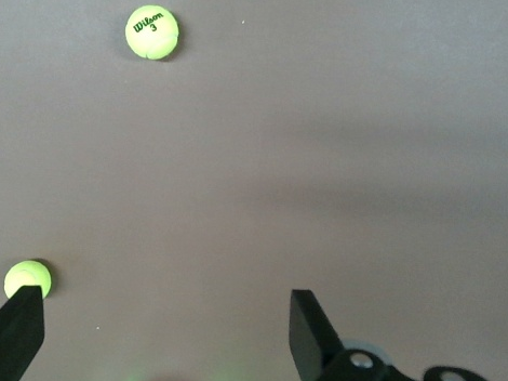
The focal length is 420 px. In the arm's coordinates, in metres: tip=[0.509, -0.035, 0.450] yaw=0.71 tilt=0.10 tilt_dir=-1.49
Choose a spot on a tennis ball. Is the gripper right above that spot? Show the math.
Tennis ball: at (152, 25)
Going straight down, the gripper lands at: (205, 143)
Gap right in the picture ≈ -0.062 m
Gap up in the picture ≈ 0.159 m
Picture right, in the arm's axes = (cos(yaw), sin(yaw)) = (cos(0.71), sin(0.71)) = (0.758, 0.652)
Picture up, in the arm's axes = (-sin(yaw), cos(yaw)) = (-0.652, 0.758)
Move = gap right × picture right + gap up × picture up = -0.062 × (0.758, 0.652) + 0.159 × (-0.652, 0.758) = (-0.151, 0.080) m
Goal = tip + move = (0.509, -0.035) + (-0.151, 0.080) = (0.358, 0.045) m
Distance to move = √((-0.151)² + 0.080²) = 0.171 m
Lined up (within 0.02 m)? 0.171 ≥ 0.02, so no
